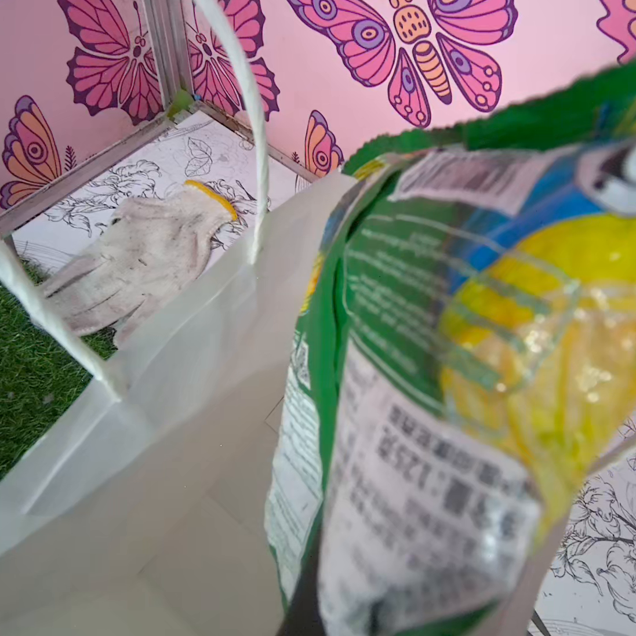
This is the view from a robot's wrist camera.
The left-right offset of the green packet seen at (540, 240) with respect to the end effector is 24 millimeters right.
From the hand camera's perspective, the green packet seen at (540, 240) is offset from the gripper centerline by 71 millimeters up.
